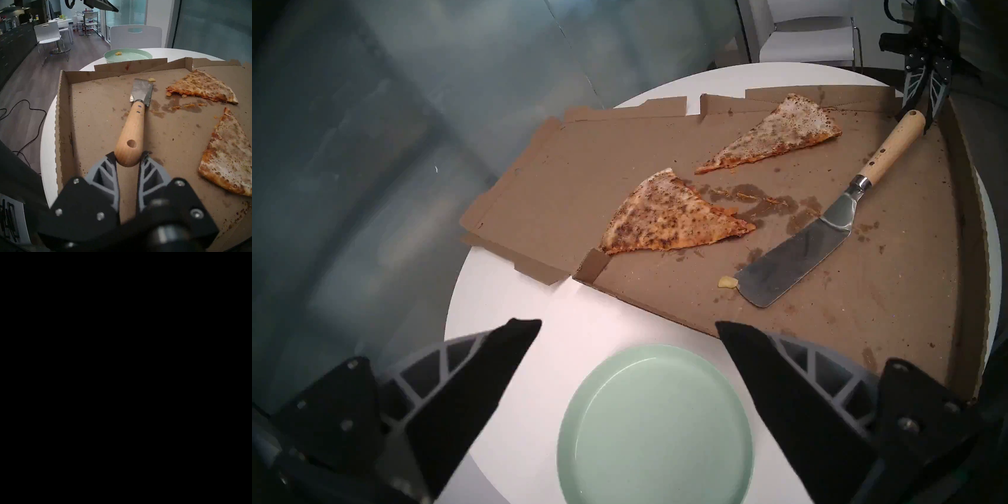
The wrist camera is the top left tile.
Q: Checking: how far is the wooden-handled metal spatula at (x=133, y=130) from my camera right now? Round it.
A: 0.13 m
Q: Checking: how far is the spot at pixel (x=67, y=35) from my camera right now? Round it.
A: 4.01 m
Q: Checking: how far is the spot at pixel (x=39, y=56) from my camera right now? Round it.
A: 2.76 m
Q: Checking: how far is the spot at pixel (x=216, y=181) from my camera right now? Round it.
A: 0.14 m
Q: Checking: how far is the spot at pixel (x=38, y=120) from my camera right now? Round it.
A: 1.29 m
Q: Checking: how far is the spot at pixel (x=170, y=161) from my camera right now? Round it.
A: 0.18 m
